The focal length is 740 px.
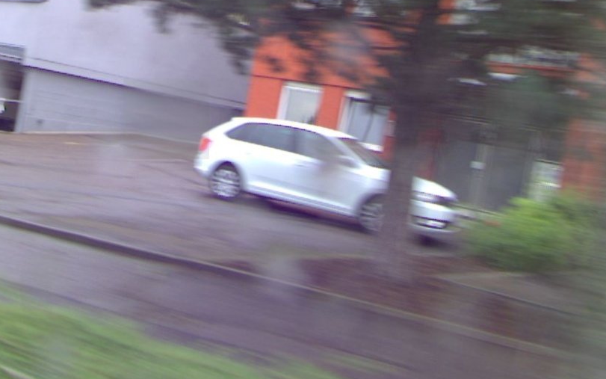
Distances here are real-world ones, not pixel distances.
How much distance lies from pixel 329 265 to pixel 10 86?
19585 millimetres

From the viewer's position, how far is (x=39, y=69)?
19247mm

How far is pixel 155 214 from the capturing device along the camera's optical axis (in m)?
9.48

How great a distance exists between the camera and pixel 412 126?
7067 mm

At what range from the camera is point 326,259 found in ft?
26.2

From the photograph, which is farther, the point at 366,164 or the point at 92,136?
the point at 92,136

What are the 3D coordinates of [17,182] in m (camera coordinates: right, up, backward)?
(-4.08, 0.06, -10.11)

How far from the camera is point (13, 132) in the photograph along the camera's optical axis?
19368mm

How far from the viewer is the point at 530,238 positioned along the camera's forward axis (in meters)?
10.3

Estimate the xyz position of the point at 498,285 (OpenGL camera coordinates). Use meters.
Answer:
(2.00, -0.96, -8.66)

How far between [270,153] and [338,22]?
587 centimetres

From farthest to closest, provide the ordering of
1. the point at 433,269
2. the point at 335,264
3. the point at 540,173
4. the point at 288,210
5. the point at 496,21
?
the point at 540,173 > the point at 288,210 > the point at 433,269 > the point at 335,264 > the point at 496,21

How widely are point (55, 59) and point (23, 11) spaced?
5.19ft

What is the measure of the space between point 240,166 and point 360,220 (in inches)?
92.8

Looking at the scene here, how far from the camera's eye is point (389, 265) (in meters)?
7.05

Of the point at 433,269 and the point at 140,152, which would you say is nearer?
the point at 433,269

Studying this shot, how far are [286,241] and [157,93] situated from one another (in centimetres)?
1507

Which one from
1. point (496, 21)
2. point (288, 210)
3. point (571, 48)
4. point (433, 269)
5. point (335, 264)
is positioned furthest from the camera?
point (288, 210)

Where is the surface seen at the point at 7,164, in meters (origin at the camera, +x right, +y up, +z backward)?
(-5.21, 0.37, -12.39)

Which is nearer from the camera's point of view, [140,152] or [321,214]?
[321,214]

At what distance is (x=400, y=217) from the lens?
7080mm

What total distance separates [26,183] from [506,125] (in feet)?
23.2

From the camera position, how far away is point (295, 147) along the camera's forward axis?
12168mm
